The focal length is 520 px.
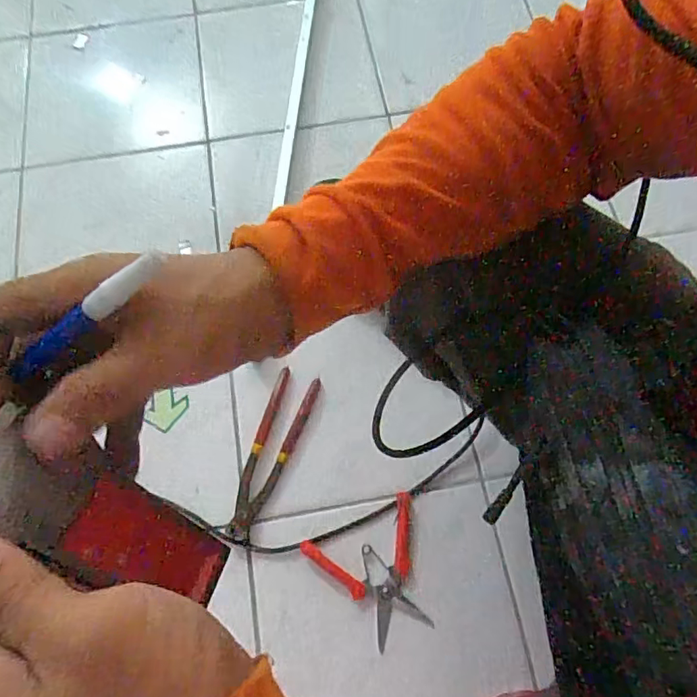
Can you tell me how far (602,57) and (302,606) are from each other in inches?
24.23

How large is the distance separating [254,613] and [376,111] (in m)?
0.773

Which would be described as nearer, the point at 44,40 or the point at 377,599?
the point at 377,599

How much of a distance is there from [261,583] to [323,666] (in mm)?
116

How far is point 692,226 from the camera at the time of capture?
0.557m

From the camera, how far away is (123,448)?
8.62 inches

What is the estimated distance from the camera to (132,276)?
20.1 centimetres

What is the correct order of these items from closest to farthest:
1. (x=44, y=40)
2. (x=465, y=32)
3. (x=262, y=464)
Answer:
(x=262, y=464) → (x=465, y=32) → (x=44, y=40)

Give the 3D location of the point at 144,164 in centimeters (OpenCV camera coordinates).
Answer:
(-33.5, -30.3, 84.9)

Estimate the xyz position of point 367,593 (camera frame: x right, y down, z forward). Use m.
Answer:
(0.022, 0.284, 0.598)

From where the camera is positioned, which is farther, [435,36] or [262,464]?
[435,36]

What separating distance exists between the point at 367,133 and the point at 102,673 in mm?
885

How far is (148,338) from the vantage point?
21.2cm

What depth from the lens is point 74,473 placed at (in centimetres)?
21.0

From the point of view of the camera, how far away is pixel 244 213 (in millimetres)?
1018

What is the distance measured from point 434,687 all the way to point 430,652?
35mm

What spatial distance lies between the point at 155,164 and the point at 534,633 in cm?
86.0

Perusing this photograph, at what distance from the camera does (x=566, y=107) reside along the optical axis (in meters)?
0.280

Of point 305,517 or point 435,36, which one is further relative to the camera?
point 435,36

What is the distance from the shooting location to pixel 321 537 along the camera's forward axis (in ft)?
2.037

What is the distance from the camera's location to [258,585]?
2.054 feet

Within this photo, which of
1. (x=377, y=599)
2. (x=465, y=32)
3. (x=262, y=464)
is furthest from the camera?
(x=465, y=32)

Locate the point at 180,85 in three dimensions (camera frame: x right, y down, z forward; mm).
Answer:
(-336, -527, 1033)
